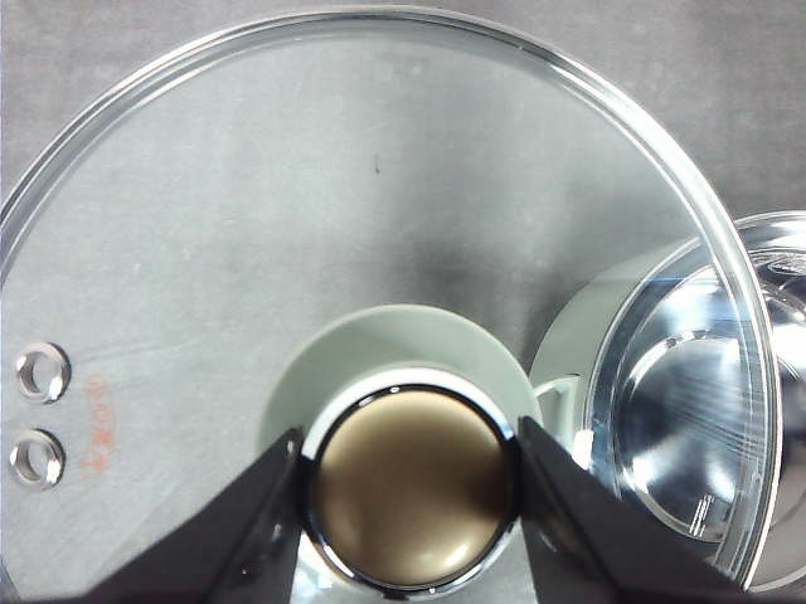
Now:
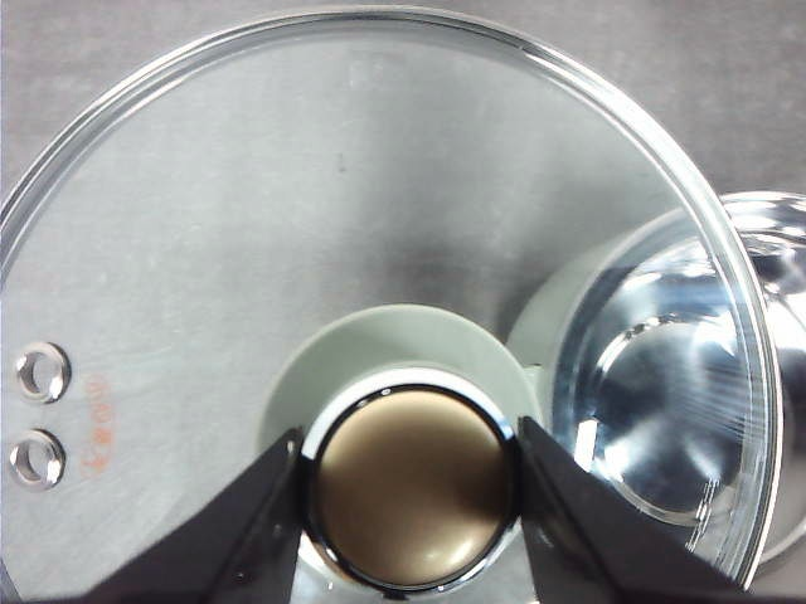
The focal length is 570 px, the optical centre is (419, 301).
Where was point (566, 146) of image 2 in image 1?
[601, 156]
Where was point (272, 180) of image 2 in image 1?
[308, 179]
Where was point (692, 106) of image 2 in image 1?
[729, 121]
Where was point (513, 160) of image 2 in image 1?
[548, 168]
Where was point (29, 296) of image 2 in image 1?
[63, 284]
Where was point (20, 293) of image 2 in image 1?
[54, 281]
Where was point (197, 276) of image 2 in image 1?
[230, 271]
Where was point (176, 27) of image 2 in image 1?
[218, 21]
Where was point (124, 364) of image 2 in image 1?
[155, 355]
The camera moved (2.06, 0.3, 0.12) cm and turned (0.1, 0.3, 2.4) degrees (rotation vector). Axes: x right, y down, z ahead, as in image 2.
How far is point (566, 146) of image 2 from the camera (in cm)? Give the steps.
Same point in image 1: (601, 156)
Lens distortion: small
Without the rotation = (601, 156) rotated by (-0.1, -0.3, -2.4) degrees = (591, 150)
Disparity in x = 591 - 566 = 25 px
Pixels from centre = 591 - 419 = 172 px
Depth = (focal length * move right - pixels from centre * move ahead) / disparity = (570 * 2.06 - 172 * 0.12) / 25 = (1174.2 - 20.64) / 25 = 1153.56 / 25 = 46.1 cm
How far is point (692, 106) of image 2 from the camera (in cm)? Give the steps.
Same point in image 1: (729, 121)
Lens distortion: small
Without the rotation = (729, 121) rotated by (-0.1, -0.3, -2.4) degrees = (717, 110)
Disparity in x = 717 - 692 = 25 px
Pixels from centre = 717 - 419 = 298 px
Depth = (focal length * move right - pixels from centre * move ahead) / disparity = (570 * 2.06 - 298 * 0.12) / 25 = (1174.2 - 35.76) / 25 = 1138.44 / 25 = 45.5 cm
